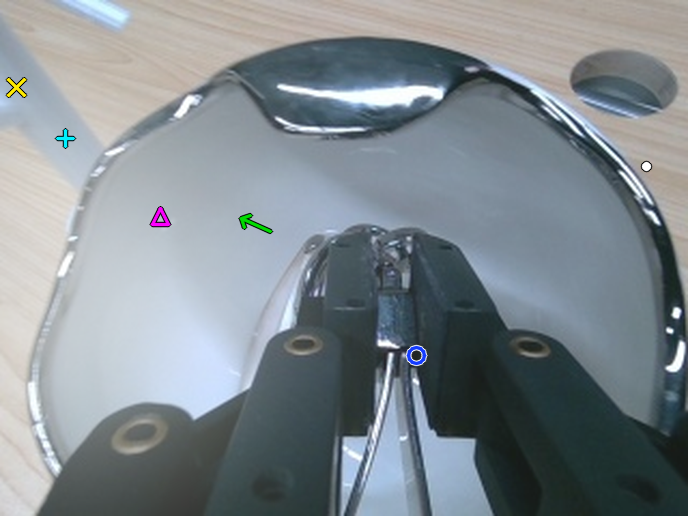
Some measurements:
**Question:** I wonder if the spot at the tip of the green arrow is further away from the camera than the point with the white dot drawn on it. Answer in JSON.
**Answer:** {"value": false}

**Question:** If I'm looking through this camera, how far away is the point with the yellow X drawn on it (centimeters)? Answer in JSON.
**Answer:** {"value_cm": 14.8}

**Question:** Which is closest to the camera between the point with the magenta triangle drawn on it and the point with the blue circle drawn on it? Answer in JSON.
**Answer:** {"value": "point with the blue circle drawn on it"}

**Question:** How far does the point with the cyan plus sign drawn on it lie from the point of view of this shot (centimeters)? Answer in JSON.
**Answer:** {"value_cm": 16.8}

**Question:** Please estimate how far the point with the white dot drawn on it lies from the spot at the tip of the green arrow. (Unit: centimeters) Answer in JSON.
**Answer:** {"value_cm": 18.0}

